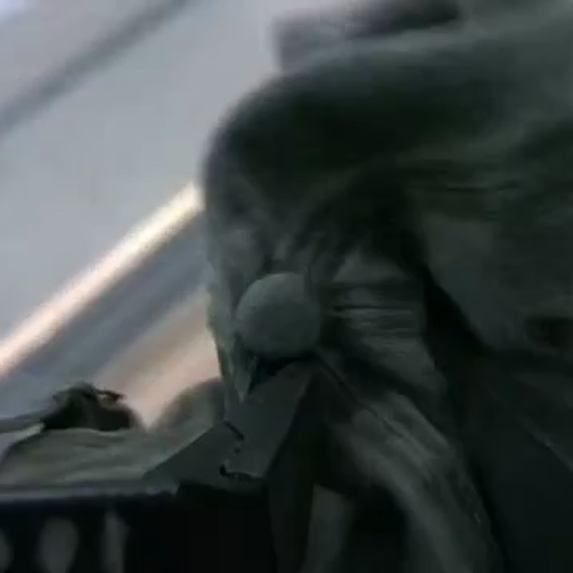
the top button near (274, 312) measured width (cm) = 1.6
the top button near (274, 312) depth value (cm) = 9.4
